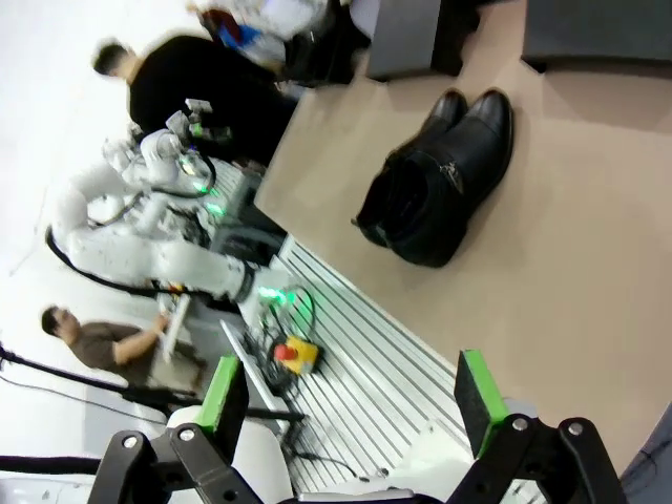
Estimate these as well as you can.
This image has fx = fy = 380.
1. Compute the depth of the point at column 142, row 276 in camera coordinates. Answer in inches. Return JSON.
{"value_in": 37.1}
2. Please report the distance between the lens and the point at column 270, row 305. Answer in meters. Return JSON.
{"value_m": 1.093}
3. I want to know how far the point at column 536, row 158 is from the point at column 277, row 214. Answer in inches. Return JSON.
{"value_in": 28.9}
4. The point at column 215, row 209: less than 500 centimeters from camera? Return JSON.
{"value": true}
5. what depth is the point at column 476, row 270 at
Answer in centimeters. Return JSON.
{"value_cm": 45.8}
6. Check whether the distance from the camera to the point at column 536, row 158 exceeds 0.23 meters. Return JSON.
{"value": true}
